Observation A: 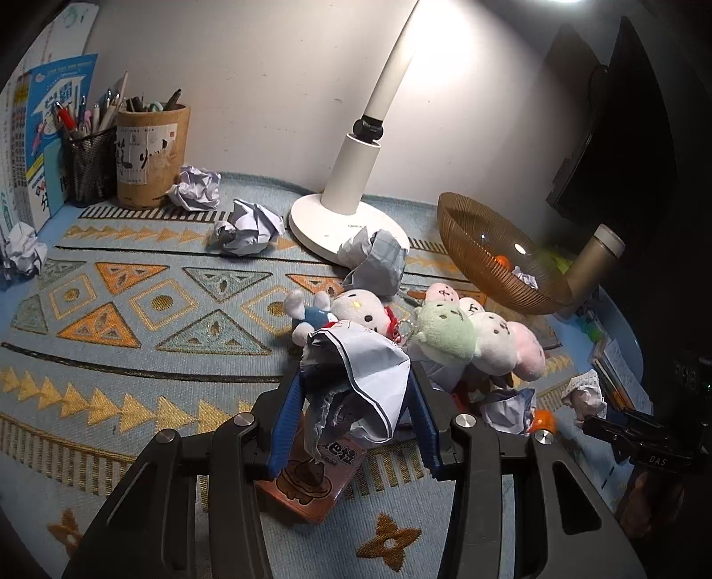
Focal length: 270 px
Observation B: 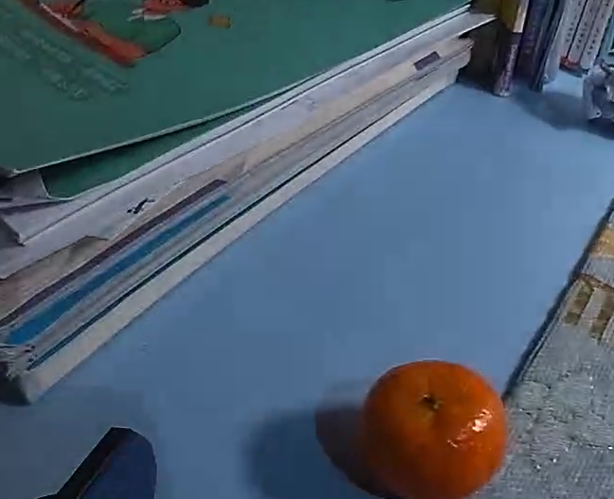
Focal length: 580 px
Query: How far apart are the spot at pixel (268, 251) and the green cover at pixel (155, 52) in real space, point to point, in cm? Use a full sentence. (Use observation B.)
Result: From the spot at pixel (268, 251) to the green cover at pixel (155, 52) it is 8.8 centimetres.
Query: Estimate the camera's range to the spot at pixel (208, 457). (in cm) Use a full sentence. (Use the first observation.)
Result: The z-distance from the camera to the spot at pixel (208, 457) is 6.1 centimetres.
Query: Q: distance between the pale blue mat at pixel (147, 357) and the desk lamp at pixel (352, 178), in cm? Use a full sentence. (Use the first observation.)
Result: Going straight from the pale blue mat at pixel (147, 357) to the desk lamp at pixel (352, 178) covers 28.6 centimetres.
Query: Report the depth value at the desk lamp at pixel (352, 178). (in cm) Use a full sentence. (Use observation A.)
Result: The desk lamp at pixel (352, 178) is at a depth of 31.3 centimetres.
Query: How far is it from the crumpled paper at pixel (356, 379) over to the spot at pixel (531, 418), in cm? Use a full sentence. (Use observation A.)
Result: In the real scene, the crumpled paper at pixel (356, 379) and the spot at pixel (531, 418) are separated by 16.6 centimetres, point to point.
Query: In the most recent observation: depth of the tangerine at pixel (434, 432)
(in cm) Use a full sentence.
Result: From where the picture was taken, the tangerine at pixel (434, 432) is about 13.1 centimetres away.
